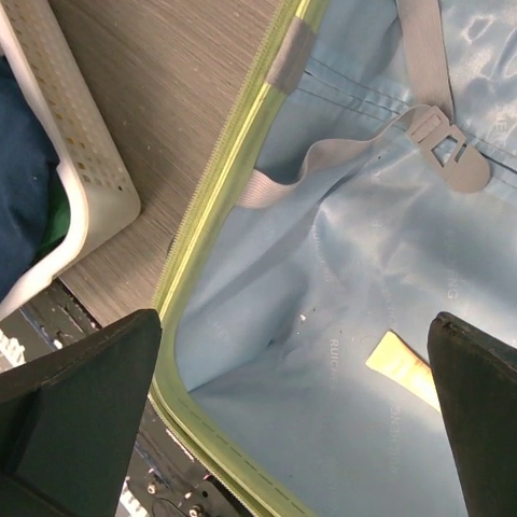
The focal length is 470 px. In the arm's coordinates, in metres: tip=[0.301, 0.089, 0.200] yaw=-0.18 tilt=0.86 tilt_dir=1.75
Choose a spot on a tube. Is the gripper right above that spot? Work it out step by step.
Tube: pixel (403, 366)
Spot straight below the gripper: (392, 272)
Error right in the picture ≈ 0.006 m
Error up in the picture ≈ -0.067 m
Picture right, in the arm's axes = (cos(yaw), sin(yaw)) = (cos(-0.18), sin(-0.18)) = (0.984, -0.179)
Picture up, in the arm's axes = (-sin(yaw), cos(yaw)) = (0.179, 0.984)
Move = error right · picture right + error up · picture up = 0.006 · (0.984, -0.179) + (-0.067) · (0.179, 0.984) = (-0.006, -0.067) m
Goal = tip + move = (0.301, 0.089) + (-0.006, -0.067) = (0.295, 0.022) m
Length of the move = √((-0.006)² + (-0.067)²) = 0.067 m
Lined up (within 0.02 m)? 0.067 ≥ 0.02, so no
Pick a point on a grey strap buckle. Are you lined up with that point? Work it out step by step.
Grey strap buckle: pixel (444, 145)
Spot straight below the gripper: (392, 272)
Error right in the picture ≈ 0.030 m
Error up in the picture ≈ 0.080 m
Picture right, in the arm's axes = (cos(yaw), sin(yaw)) = (cos(-0.18), sin(-0.18)) = (0.984, -0.179)
Picture up, in the arm's axes = (-sin(yaw), cos(yaw)) = (0.179, 0.984)
Move = error right · picture right + error up · picture up = 0.030 · (0.984, -0.179) + 0.080 · (0.179, 0.984) = (0.044, 0.073) m
Goal = tip + move = (0.301, 0.089) + (0.044, 0.073) = (0.345, 0.162) m
Length of the move = √(0.044² + 0.073²) = 0.085 m
Lined up (within 0.02 m)? 0.085 ≥ 0.02, so no
